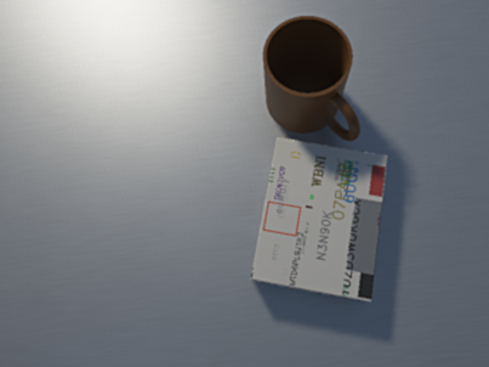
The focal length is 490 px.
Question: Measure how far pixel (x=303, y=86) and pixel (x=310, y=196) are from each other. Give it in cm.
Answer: 12.3

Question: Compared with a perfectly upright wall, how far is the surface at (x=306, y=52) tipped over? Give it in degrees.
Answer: 0

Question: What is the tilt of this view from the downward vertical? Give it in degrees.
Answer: 13

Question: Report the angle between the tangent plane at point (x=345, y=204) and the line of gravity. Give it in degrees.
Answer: 90

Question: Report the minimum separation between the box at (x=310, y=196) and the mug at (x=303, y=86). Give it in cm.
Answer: 0.7

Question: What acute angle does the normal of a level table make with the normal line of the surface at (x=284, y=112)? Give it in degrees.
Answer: 90

